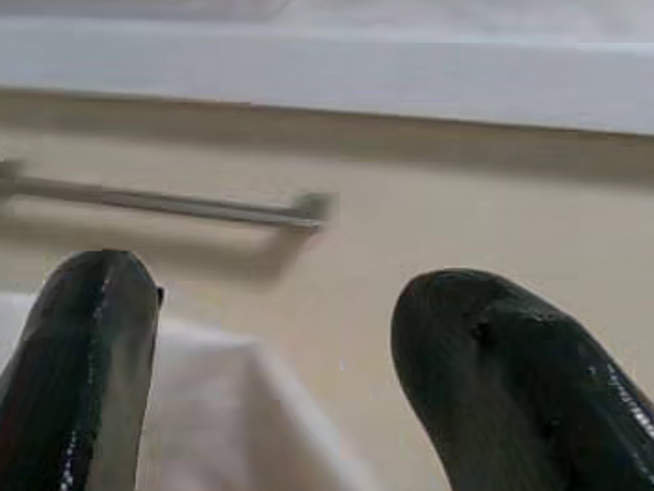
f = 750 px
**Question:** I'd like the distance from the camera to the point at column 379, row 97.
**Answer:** ~0.314 m

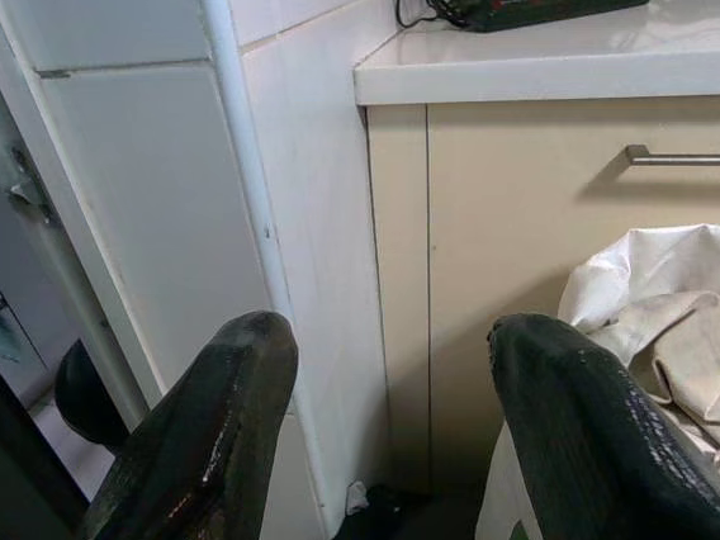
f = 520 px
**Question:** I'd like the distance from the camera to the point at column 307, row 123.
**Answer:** ~0.369 m

